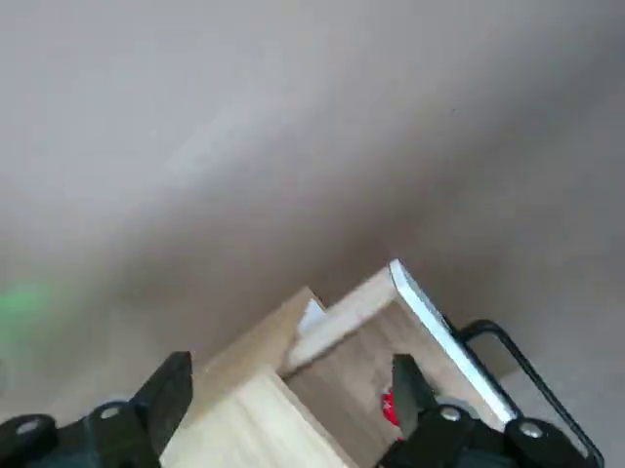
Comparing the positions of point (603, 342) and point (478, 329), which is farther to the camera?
point (603, 342)

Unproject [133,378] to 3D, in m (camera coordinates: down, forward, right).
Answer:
(0.203, 0.548, -0.263)

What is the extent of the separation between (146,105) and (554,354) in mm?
581

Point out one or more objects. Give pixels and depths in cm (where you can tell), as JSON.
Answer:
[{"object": "car", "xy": [388, 408]}, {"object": "drawer", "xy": [421, 313], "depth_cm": 28.2}]

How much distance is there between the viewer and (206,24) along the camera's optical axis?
438mm

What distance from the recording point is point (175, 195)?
1.588 ft

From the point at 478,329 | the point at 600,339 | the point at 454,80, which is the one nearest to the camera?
the point at 478,329

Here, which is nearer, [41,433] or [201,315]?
[41,433]

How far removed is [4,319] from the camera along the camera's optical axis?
561mm

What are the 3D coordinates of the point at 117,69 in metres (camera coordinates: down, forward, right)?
(-0.210, 0.464, -0.243)

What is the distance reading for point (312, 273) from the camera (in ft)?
1.565

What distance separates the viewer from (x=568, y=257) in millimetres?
428

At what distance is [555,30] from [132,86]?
48.1 centimetres

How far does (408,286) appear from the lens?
0.292 m

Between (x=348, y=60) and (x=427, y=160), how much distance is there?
0.469 ft

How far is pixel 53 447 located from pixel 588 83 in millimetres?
509

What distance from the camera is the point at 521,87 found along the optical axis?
0.402 m

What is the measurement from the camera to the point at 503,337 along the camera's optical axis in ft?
1.040
